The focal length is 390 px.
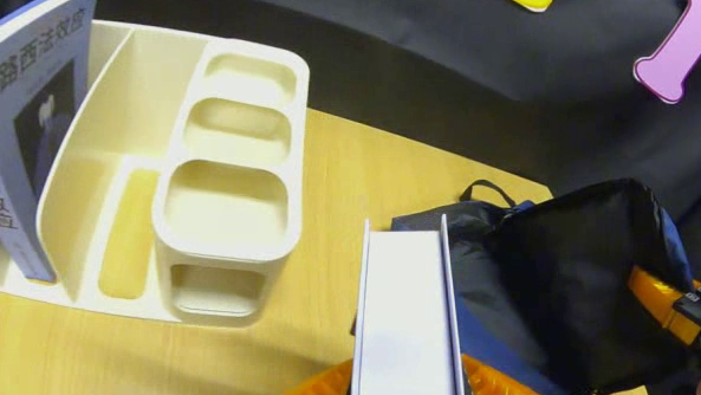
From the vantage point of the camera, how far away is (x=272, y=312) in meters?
0.340

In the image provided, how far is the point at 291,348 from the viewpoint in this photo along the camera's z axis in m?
0.318

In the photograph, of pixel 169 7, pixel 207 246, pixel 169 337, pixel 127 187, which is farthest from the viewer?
pixel 169 7

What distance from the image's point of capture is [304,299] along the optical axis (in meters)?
0.365

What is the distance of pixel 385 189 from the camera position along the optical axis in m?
0.559

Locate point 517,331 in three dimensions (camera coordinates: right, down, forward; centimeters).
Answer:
(19.9, 18.7, 39.7)

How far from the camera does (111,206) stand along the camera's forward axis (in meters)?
0.348

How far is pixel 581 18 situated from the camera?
46.0cm

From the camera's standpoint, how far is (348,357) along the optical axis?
1.080 feet

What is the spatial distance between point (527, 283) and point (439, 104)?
1.201 feet

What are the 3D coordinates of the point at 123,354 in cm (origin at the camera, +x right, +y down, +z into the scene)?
(-20.0, 14.5, 25.0)

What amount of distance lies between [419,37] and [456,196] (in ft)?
1.012

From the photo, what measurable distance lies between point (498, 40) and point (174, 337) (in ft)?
2.031

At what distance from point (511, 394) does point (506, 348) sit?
338 millimetres

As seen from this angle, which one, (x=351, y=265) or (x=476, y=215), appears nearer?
(x=351, y=265)

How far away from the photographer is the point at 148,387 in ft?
0.781

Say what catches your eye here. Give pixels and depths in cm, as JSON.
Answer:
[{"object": "white-edged book", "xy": [404, 370], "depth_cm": 11.0}]
